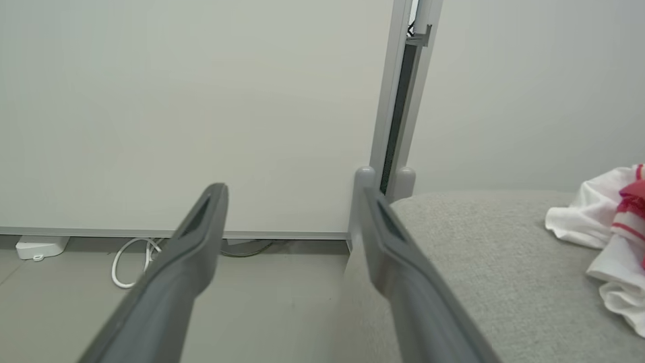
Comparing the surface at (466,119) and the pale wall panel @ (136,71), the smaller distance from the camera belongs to the pale wall panel @ (136,71).
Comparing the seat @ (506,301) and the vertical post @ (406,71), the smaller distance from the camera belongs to the seat.
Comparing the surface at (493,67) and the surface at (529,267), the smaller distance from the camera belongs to the surface at (529,267).
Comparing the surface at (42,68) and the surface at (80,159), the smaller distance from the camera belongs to the surface at (42,68).
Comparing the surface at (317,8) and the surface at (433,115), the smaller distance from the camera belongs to the surface at (317,8).
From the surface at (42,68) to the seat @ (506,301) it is 71.4cm.
